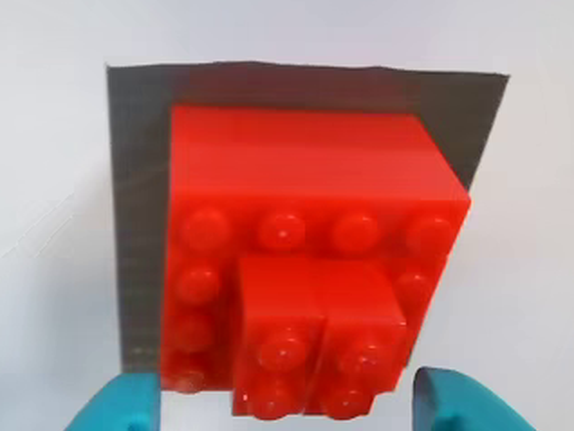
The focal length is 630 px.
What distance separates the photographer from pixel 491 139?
0.289 feet

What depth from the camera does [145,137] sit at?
3.09 inches

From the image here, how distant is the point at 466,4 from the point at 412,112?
14 millimetres

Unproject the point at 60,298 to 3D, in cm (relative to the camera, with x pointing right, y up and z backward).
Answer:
(-3.4, -1.3, -9.1)

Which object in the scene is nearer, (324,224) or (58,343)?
(324,224)

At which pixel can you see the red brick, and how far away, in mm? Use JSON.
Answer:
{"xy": [307, 255], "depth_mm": 69}

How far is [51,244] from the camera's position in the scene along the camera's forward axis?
85 mm

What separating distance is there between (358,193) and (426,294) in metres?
0.016

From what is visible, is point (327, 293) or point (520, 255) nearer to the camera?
point (327, 293)

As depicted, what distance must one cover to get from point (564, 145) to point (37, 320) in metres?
0.079

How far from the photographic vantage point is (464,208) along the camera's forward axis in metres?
0.069

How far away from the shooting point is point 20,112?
73 mm

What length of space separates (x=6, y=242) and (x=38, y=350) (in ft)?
0.073

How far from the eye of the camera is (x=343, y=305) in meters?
0.064

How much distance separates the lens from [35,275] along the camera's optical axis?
88 mm

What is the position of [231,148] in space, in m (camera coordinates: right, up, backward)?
(-0.006, 0.007, -0.070)

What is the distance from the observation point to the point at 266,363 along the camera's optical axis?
6.2cm
